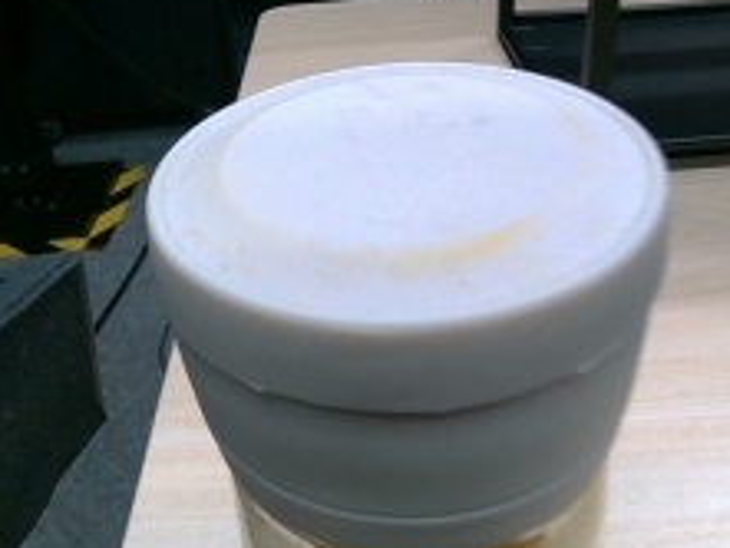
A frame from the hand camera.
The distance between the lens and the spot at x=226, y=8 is 163.0 centimeters.
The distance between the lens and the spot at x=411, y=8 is 57.0 centimeters.
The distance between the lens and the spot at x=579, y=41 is 46.3 centimeters.
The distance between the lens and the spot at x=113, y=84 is 173.1 centimeters.
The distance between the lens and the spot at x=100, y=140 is 181.8 centimeters.
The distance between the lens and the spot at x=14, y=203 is 162.4 centimeters.
